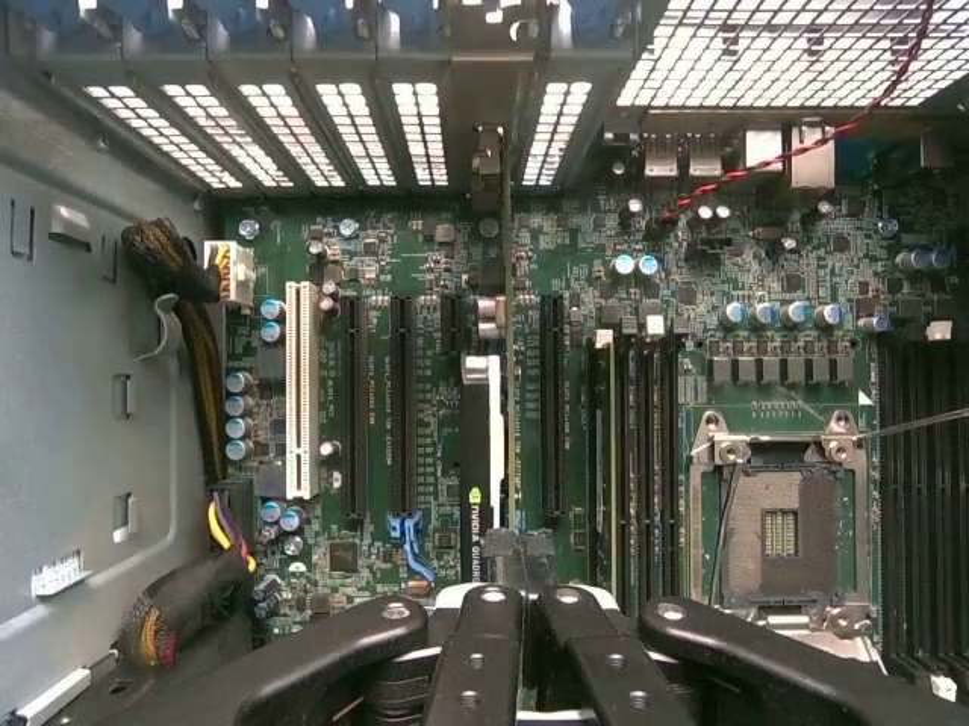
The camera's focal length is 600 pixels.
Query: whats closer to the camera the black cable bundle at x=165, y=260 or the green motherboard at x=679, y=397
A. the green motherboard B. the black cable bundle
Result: B.
